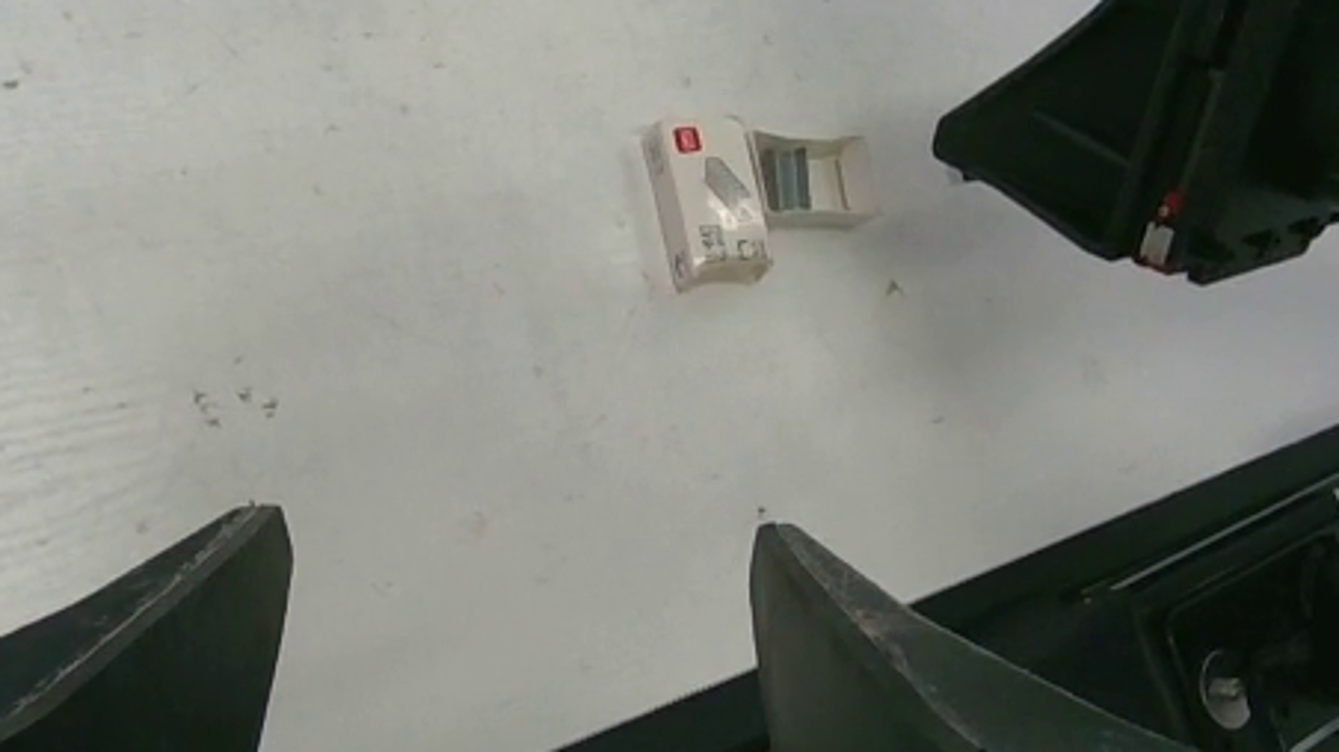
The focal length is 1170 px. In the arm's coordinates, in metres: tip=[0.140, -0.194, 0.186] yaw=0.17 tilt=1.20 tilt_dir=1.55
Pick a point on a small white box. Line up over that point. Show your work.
Small white box: at (700, 167)
Going straight down, the gripper lands at: (241, 636)
Offset right in the picture ≈ 0.128 m
Offset up in the picture ≈ 0.153 m
Picture right, in the arm's axes = (cos(yaw), sin(yaw)) = (cos(0.17), sin(0.17)) = (0.986, 0.169)
Picture up, in the arm's axes = (-sin(yaw), cos(yaw)) = (-0.169, 0.986)
Move = offset right * picture right + offset up * picture up = 0.128 * (0.986, 0.169) + 0.153 * (-0.169, 0.986) = (0.100, 0.172) m
New position = tip + move = (0.140, -0.194) + (0.100, 0.172) = (0.240, -0.022) m
Length of the move = sqrt(0.100^2 + 0.172^2) = 0.199 m
Lined up before moving (within 0.02 m)? 0.199 >= 0.02, so no
